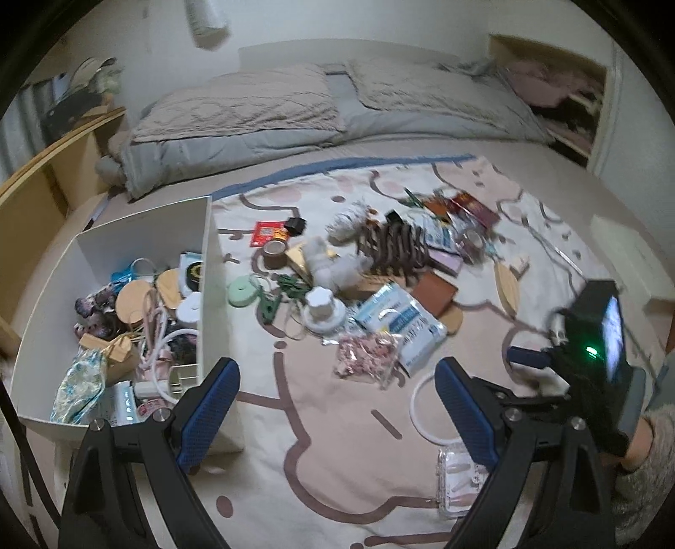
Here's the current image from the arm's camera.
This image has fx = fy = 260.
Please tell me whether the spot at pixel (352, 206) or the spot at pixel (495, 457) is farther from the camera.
spot at pixel (352, 206)
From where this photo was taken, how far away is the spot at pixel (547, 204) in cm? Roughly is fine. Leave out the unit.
48
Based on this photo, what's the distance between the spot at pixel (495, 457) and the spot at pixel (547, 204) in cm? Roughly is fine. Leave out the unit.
72
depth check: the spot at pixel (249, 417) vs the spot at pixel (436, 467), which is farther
spot at pixel (249, 417)
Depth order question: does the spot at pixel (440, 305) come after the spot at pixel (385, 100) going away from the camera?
Nope
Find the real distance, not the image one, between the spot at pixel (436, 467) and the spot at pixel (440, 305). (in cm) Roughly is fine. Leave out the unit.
18
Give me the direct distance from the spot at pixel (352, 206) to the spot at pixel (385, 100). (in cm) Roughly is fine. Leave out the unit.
65
